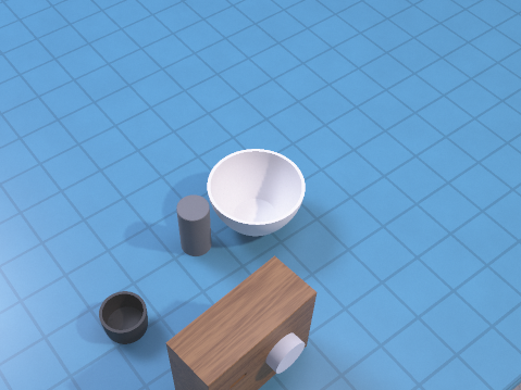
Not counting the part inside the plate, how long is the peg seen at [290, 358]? 1.2 centimeters
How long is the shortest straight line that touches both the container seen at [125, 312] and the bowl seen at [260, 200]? 10.8 centimeters
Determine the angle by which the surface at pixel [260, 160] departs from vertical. 13°
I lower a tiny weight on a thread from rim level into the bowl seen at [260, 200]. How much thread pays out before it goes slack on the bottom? 4.9 centimeters
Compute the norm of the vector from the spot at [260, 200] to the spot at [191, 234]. 10.3 centimeters
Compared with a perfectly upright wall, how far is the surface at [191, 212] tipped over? 90°
